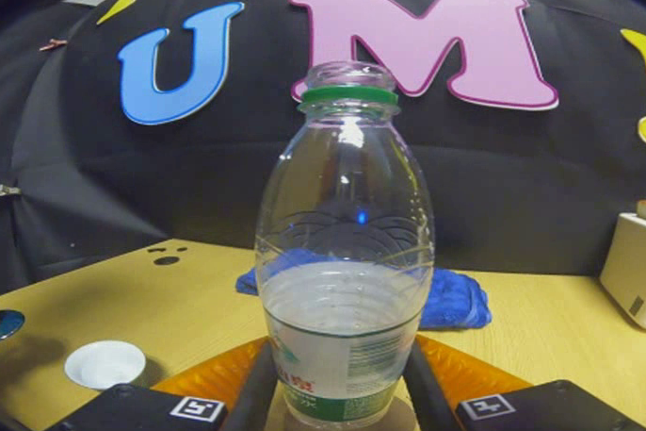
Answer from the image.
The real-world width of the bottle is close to 6.1 cm.
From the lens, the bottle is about 9.0 cm away.
